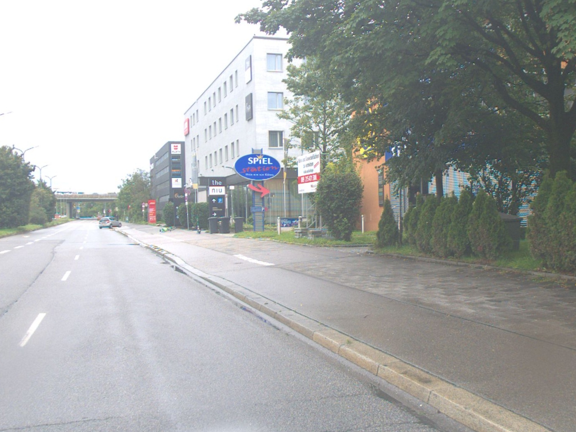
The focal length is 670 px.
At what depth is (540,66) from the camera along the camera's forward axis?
15288 millimetres

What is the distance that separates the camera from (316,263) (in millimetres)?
17566

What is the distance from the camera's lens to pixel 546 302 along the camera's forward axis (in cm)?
926

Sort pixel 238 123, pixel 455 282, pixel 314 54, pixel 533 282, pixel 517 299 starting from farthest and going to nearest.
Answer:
pixel 238 123
pixel 314 54
pixel 455 282
pixel 533 282
pixel 517 299

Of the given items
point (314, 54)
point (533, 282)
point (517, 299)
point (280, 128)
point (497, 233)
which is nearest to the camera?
point (517, 299)

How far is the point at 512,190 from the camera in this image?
861 inches

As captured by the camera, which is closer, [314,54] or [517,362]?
[517,362]

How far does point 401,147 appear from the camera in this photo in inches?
769

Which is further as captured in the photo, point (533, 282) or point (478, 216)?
point (478, 216)

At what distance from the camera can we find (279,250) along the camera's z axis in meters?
23.4

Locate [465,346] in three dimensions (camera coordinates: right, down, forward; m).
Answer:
(1.83, 1.28, 6.82)

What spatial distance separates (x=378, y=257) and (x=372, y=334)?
979 centimetres

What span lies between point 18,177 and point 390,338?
66.5 m

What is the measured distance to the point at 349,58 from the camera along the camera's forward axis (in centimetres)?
1210

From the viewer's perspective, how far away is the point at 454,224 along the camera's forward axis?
14.6m

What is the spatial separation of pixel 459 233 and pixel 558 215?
3.35 m

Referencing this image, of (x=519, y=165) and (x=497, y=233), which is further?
(x=519, y=165)

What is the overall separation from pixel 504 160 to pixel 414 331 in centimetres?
1214

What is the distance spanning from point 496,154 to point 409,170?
2.64m

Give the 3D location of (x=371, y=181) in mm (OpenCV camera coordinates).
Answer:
(5026, -2010, 40140)

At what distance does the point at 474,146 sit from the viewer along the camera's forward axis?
21.3 metres

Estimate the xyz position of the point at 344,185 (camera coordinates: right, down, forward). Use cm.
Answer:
(209, -105, 2447)

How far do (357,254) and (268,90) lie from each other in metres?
38.8
